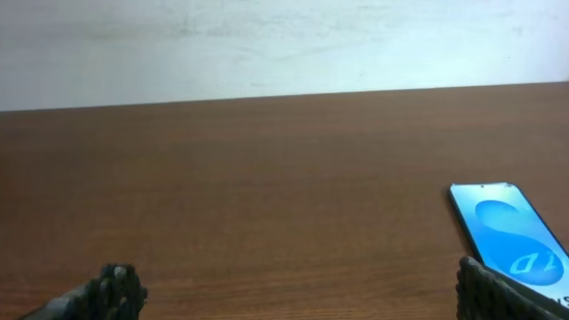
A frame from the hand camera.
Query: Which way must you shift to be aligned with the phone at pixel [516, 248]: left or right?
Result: Right
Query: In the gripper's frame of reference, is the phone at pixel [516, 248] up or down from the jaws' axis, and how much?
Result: 12.8 centimetres down
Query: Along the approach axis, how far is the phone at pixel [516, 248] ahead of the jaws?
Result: 16.5 centimetres
